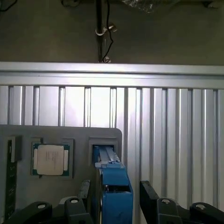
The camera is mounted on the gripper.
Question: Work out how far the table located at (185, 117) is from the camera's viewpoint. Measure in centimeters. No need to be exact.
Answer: approximately 29 centimeters

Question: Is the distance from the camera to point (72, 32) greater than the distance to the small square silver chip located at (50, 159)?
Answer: yep

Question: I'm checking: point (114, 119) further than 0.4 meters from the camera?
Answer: nope

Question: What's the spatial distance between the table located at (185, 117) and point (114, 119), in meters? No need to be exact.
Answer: approximately 0.11 meters

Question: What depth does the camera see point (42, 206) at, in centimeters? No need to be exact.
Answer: approximately 9 centimeters

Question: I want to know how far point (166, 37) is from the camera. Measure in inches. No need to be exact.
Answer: approximately 44 inches

